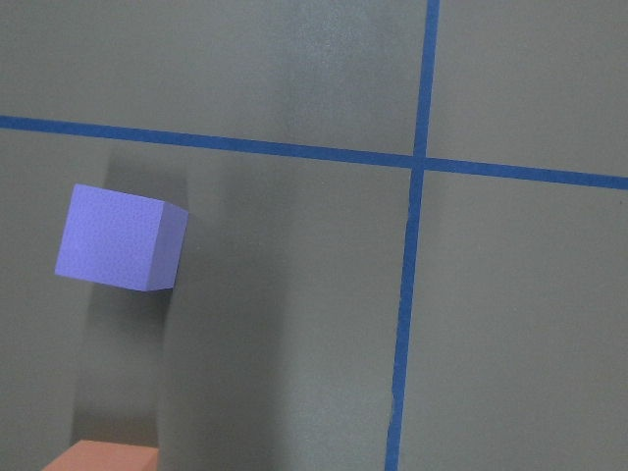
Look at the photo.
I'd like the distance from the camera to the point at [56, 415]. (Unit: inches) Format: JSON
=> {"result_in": 13.5}
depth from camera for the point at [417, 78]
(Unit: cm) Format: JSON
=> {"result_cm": 36.2}
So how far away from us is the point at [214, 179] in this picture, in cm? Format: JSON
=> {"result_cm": 35.6}
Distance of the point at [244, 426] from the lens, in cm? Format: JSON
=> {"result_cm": 34.5}
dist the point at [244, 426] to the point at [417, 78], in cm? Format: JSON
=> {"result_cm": 30.4}
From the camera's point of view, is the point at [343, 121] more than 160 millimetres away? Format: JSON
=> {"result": true}
